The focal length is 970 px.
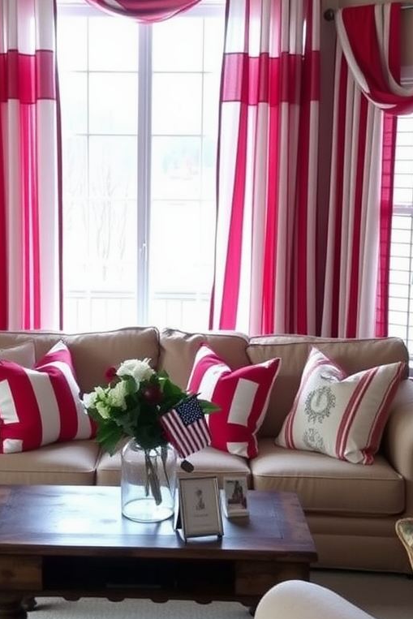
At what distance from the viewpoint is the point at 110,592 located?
116 inches

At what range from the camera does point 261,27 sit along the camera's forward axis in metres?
4.83

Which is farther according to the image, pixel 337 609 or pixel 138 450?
pixel 138 450

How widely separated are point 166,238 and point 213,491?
2.36 metres

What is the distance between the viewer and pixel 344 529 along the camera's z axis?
12.3 ft

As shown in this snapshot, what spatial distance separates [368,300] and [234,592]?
2.29 m

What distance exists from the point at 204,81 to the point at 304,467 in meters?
2.25

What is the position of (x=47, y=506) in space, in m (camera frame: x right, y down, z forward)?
(-0.53, 0.66, 3.22)

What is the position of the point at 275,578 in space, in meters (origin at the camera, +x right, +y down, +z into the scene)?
(0.21, 0.81, 2.94)

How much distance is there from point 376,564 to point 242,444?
0.68 metres

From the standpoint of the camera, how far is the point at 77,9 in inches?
196

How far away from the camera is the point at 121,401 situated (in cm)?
295

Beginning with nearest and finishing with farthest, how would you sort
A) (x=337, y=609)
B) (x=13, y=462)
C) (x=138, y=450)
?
(x=337, y=609), (x=138, y=450), (x=13, y=462)

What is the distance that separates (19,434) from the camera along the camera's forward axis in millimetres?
3820

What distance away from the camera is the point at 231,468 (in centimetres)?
380

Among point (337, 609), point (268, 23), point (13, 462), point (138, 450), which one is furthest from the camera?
point (268, 23)

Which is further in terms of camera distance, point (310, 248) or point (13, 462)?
point (310, 248)

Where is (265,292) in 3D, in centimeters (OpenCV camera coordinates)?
(30, -9, 496)

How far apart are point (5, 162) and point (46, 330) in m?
0.88

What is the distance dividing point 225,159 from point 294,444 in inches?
64.1

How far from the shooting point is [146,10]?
4.81 m

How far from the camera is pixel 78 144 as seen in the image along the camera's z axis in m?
5.06

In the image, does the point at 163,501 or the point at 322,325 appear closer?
the point at 163,501
